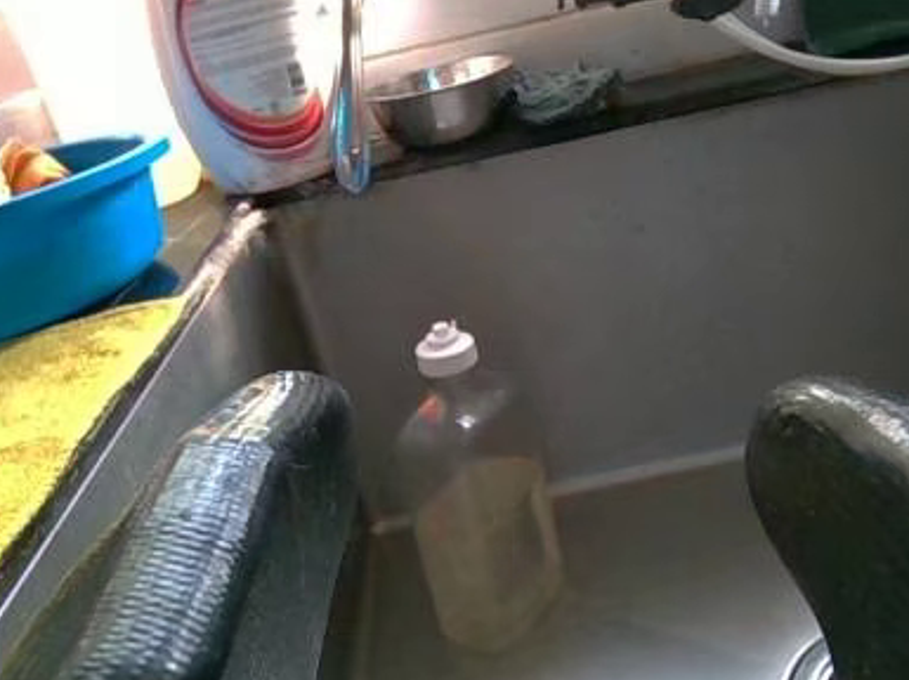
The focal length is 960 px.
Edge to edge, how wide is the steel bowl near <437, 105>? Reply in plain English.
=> The steel bowl near <437, 105> has a width of 0.072 metres.
